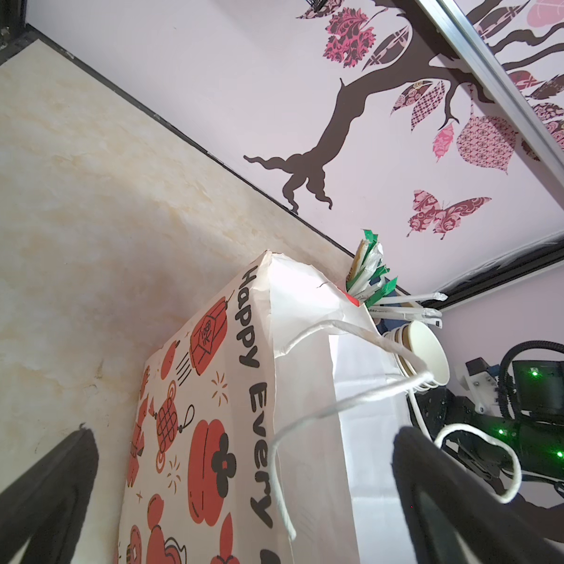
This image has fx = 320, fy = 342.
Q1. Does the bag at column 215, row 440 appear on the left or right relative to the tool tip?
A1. Measured against the claw, the bag at column 215, row 440 lies left.

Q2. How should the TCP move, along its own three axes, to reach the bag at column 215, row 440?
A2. Shift 0.6 inches to the left, 3.8 inches down and 2.9 inches forward.

